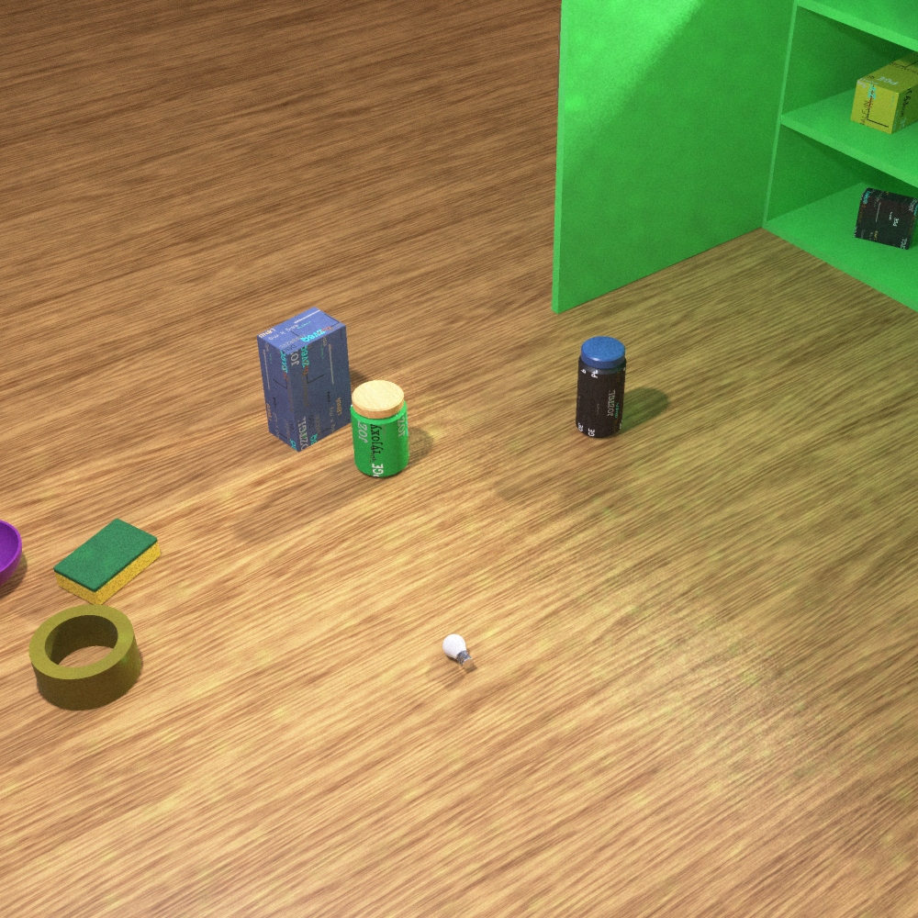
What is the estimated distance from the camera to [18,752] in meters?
1.370

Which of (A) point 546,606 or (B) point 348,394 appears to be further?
(B) point 348,394

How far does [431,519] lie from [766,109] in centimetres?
87.8

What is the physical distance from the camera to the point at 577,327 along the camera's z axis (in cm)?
196.5

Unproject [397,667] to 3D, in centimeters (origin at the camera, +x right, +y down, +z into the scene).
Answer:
(-6.6, 22.4, 145.2)

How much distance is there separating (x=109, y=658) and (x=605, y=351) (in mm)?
707

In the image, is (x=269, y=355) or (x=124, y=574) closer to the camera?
(x=124, y=574)

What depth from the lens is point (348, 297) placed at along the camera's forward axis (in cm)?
203.7

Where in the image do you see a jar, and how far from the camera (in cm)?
(379, 428), 164.9 cm

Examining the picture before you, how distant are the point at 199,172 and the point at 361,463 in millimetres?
907

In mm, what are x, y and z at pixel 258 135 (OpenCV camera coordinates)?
(-368, -594, 2481)

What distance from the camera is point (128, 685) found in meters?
1.428

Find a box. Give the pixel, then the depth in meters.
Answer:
(306, 377), 1.692 meters

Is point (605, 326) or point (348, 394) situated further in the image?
point (605, 326)

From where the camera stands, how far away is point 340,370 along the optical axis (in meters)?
1.731

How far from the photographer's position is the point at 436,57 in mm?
2753

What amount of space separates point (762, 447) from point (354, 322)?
62.4 centimetres

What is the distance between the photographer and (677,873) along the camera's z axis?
124.8cm

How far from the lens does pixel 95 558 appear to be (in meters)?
1.551
